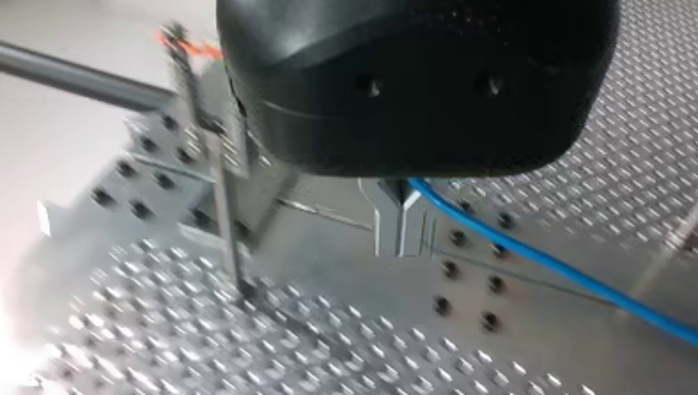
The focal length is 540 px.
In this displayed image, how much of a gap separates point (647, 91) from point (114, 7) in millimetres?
1773

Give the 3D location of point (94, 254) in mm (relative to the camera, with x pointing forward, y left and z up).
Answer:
(344, 161, -36)

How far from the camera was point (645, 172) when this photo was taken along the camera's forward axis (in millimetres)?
447

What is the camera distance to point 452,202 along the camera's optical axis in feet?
1.33

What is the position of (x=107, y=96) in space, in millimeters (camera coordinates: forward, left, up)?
(519, 230, 96)

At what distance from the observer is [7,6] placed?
71.72 inches

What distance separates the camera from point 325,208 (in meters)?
0.39

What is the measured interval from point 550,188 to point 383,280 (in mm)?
167

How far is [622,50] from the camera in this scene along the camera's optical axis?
1.930 feet

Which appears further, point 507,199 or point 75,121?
point 75,121

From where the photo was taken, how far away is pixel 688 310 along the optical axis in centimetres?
35.3

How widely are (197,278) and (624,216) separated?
0.32m

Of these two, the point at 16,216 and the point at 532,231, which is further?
the point at 16,216

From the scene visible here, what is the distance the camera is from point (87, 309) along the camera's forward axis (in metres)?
0.32

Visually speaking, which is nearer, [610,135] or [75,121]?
[610,135]

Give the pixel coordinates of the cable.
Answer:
(560, 271)

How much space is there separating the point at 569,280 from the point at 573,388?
0.260 feet

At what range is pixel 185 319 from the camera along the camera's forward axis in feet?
1.04
